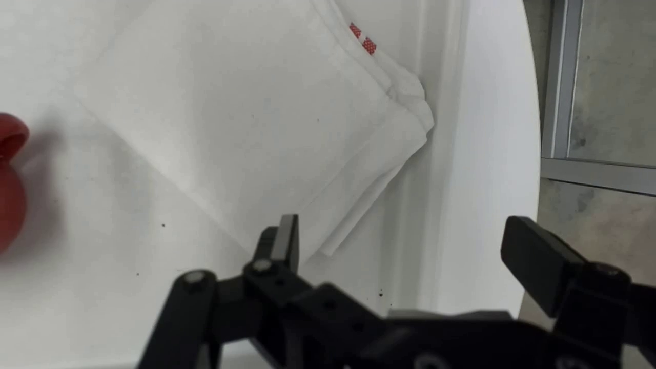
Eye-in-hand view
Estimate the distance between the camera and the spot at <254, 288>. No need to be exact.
110 mm
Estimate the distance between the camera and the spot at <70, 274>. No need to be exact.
235 mm
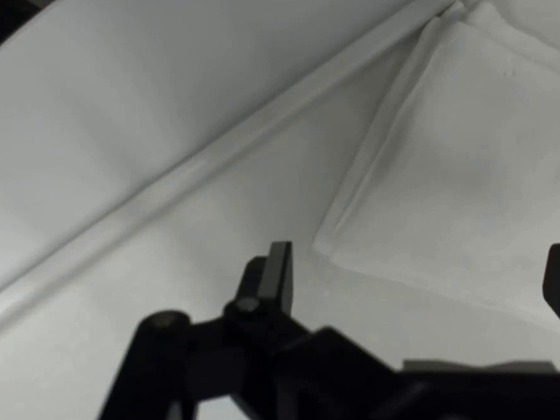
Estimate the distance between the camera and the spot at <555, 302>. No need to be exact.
146 mm
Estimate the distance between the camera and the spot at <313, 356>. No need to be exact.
92 mm
